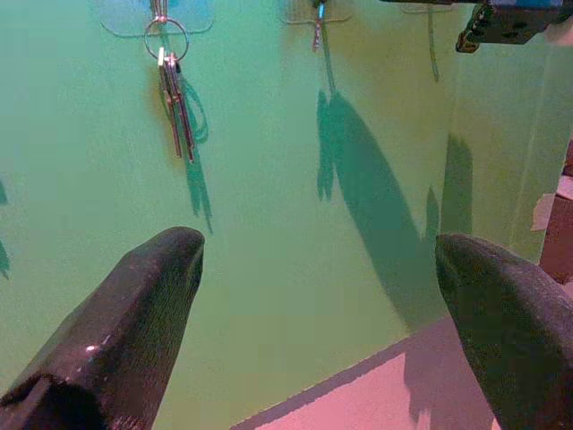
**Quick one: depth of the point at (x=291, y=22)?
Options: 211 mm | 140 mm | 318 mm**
211 mm

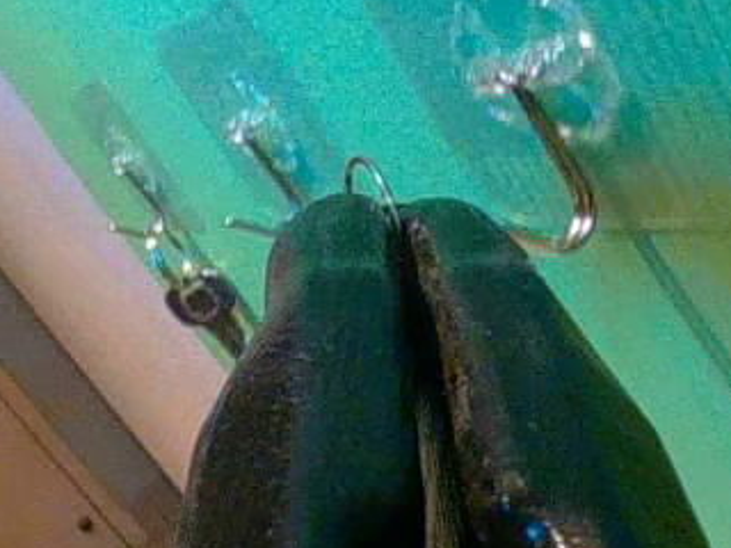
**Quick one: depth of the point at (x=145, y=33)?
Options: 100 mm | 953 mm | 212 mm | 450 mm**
212 mm

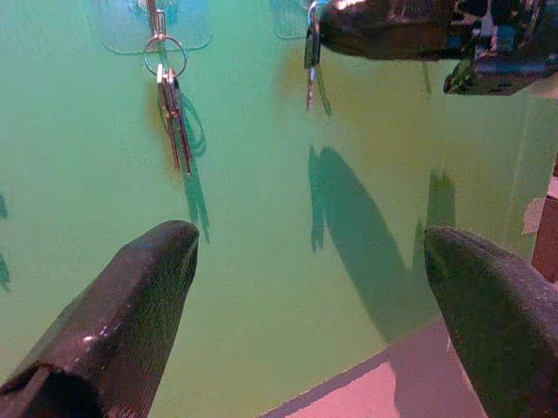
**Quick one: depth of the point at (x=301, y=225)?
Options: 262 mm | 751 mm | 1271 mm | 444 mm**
262 mm

